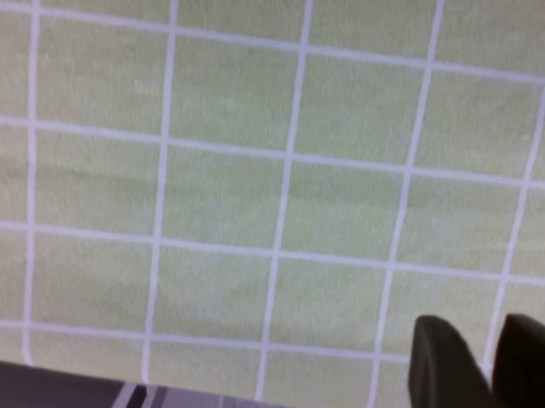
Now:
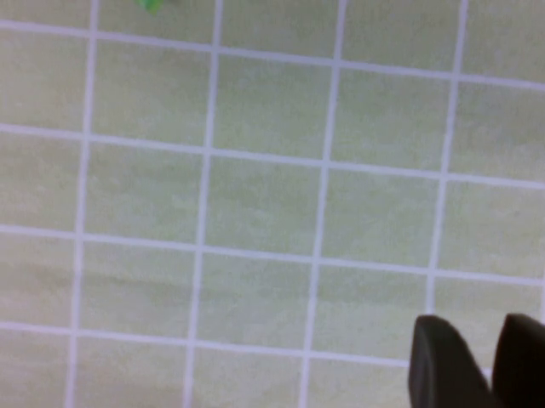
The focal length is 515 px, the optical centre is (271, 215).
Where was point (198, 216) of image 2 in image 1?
[163, 104]
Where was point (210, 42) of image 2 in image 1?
out of view
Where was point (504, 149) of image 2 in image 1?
[492, 38]
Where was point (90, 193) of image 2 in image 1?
[42, 74]
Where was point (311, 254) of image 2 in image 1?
[284, 149]
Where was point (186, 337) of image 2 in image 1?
[150, 234]
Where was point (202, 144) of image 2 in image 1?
[166, 22]
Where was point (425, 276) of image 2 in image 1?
[402, 174]
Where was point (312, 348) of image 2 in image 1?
[282, 248]
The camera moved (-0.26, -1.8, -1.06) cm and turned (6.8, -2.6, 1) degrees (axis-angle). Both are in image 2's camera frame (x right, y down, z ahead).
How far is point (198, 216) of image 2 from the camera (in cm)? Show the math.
Match in image 1: (163, 104)
Lens distortion: small
Without the rotation = (163, 104) rotated by (-6.8, 2.6, -1) degrees = (188, 169)
Shift in y = 169 - 216 = -47 px
Pixels from centre = 169 - 215 = -46 px
Depth = (focal length · move down - pixels from centre · move ahead) / shift = (515 · (-1.8) - (-46) · (-1.06)) / (-47) = (-927 - 48.76) / (-47) = -975.76 / (-47) = 20.8 cm
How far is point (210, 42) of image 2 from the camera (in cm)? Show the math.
Match in image 1: out of view, so can't triangulate
Depth ≈ 20.6 cm
